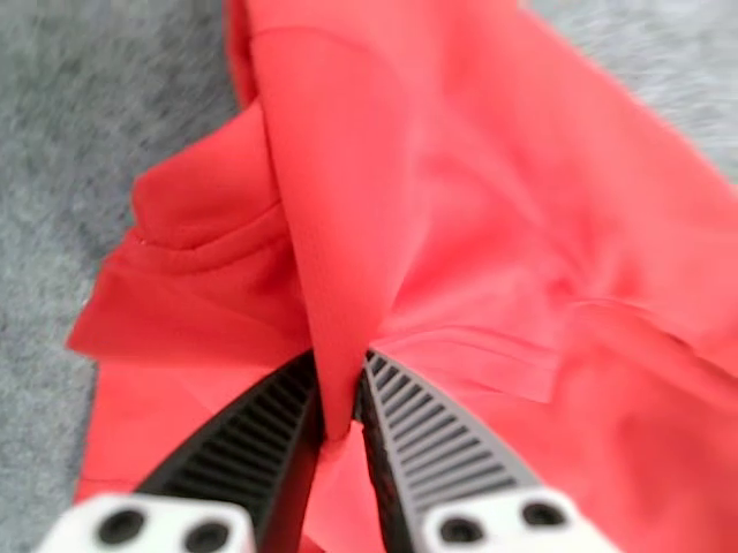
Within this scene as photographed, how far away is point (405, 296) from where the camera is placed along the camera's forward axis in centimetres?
16.5

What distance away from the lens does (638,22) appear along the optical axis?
166mm

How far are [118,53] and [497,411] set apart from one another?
17.1cm

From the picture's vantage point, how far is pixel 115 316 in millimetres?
156

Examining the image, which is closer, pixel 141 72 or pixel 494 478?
pixel 494 478

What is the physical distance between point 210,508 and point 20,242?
0.439 ft

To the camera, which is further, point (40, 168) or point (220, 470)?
point (40, 168)

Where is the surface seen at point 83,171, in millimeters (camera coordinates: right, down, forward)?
(-86, -31, 164)

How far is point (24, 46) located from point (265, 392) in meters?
0.130

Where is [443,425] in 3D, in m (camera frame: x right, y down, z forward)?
(0.015, 0.029, 0.098)

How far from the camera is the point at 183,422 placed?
0.539 feet

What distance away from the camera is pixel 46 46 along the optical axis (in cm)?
15.7

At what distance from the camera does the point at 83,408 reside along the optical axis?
0.170 meters

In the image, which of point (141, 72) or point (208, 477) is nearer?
point (208, 477)

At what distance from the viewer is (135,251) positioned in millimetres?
156

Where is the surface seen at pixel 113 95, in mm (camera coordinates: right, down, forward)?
(-75, -54, 160)

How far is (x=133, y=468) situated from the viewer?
0.166 metres

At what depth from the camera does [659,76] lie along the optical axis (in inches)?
6.71

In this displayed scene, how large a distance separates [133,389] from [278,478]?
0.094 metres

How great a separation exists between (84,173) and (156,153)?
2.3 centimetres

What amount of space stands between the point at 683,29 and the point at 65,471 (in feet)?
0.799
